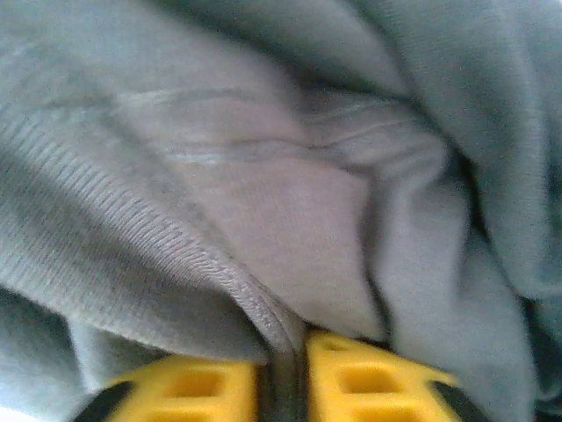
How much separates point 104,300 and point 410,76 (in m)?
0.07

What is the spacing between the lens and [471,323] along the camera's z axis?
0.240ft

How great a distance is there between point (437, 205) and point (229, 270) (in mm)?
47

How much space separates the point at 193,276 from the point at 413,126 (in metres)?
0.06

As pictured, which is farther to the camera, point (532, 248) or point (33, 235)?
point (532, 248)

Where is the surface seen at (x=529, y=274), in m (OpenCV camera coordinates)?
(0.056, 0.014, 0.077)

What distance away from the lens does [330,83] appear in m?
0.07

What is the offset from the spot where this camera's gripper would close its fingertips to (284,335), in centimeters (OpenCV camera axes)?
(0.0, -1.1, -2.4)

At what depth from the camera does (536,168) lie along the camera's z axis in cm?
7.1

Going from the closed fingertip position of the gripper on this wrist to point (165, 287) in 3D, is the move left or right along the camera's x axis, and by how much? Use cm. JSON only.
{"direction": "left", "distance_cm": 2.2}

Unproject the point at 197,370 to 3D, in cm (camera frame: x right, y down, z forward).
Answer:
(-1.7, 3.1, 6.9)

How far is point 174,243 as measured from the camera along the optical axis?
60 mm

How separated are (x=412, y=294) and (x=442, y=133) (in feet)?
0.12

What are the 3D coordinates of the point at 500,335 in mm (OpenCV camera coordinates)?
(48, 26, 75)

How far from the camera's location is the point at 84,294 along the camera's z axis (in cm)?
5.7

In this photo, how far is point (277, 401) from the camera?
2.92 inches

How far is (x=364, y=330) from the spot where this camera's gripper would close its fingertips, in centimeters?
2.9

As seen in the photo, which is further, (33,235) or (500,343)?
(500,343)

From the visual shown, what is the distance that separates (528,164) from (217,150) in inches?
2.51

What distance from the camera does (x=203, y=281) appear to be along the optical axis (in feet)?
0.21

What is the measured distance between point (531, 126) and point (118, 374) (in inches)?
3.81

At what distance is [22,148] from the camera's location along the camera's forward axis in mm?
53

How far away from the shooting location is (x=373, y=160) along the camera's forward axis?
73mm
